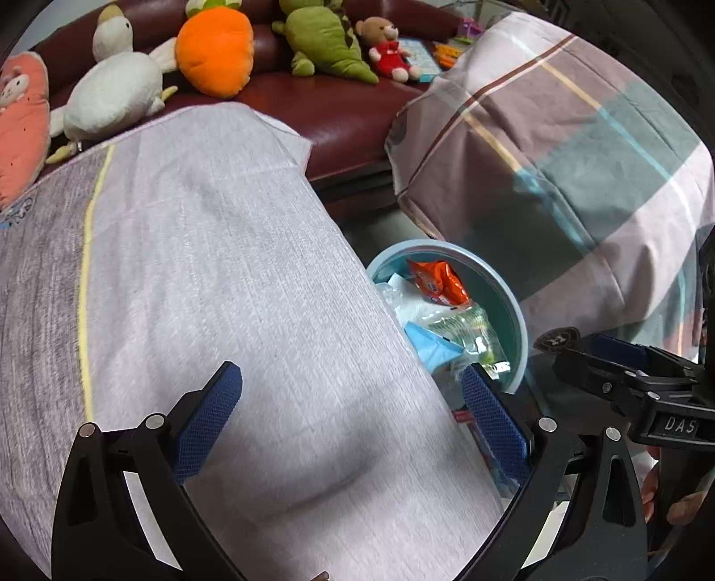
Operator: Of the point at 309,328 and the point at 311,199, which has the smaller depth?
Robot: point at 309,328
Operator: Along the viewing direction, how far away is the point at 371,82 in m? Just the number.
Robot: 0.611
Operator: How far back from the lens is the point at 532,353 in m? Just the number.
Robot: 0.378
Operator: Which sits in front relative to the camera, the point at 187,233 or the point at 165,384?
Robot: point at 165,384
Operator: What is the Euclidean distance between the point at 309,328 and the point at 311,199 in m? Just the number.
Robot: 0.137
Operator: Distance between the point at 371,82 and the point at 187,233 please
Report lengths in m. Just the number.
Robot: 0.699
